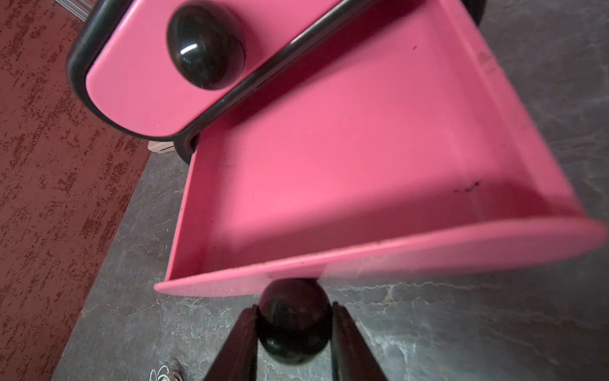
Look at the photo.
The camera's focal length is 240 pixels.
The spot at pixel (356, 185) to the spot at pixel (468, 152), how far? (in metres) Roughly 0.045 m in a straight line.
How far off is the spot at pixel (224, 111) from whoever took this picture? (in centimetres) Around 13.9 cm.
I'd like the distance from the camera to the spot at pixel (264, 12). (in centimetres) I'd estimate 9.5 cm.
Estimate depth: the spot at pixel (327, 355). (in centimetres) 17.5 cm, roughly.
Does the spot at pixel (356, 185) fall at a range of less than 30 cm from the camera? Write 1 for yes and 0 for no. 1
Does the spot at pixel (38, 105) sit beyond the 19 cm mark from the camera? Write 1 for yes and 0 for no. 1
